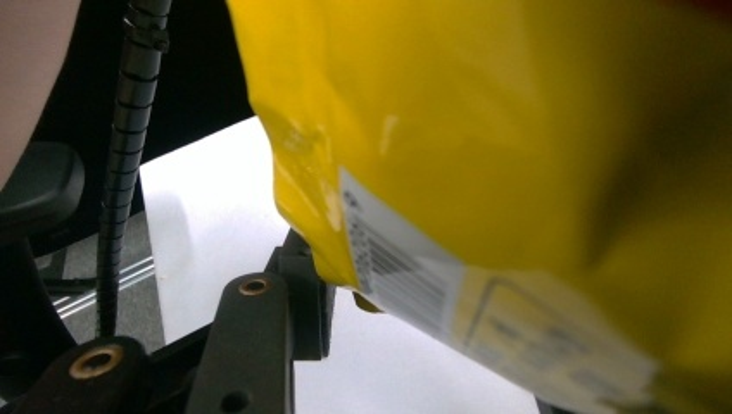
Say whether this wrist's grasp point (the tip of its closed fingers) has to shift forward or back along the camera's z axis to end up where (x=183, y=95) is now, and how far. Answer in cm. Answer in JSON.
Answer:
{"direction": "forward", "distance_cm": 77.9}

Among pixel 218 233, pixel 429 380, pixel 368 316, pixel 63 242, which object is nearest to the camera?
pixel 429 380

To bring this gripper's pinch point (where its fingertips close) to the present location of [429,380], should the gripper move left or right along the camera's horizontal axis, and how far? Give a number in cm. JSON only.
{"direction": "right", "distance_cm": 2.3}

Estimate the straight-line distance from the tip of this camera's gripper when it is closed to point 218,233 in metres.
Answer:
0.216

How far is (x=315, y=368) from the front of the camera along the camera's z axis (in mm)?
205

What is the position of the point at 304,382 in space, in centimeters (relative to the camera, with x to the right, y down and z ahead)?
(-3.3, 9.5, 20.1)

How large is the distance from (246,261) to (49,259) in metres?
1.370

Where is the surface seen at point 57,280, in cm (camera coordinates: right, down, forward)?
(-95.0, 22.9, 115.1)

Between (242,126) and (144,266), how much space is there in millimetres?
1011

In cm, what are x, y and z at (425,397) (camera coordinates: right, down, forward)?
(3.0, 9.4, 18.4)

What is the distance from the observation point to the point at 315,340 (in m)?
0.083

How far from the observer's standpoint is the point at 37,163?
0.720ft

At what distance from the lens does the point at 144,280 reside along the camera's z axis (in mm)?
1135

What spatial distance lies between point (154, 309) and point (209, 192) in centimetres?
91.6

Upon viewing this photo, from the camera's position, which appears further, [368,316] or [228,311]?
[368,316]

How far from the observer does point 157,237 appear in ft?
0.979

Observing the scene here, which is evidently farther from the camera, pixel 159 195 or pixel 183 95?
pixel 183 95

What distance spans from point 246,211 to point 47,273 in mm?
1289

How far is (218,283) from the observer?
25.7 centimetres

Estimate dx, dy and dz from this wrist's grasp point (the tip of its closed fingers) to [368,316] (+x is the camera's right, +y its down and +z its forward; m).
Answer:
(-0.007, 0.058, 0.108)

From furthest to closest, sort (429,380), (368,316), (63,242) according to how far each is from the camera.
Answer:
(63,242) → (368,316) → (429,380)

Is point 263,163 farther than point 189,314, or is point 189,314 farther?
point 263,163

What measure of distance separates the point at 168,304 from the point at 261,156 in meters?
0.149

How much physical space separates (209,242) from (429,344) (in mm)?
180

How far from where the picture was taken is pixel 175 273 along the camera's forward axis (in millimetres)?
271

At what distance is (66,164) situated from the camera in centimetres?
21.9

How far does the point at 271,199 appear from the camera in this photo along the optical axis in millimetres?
304
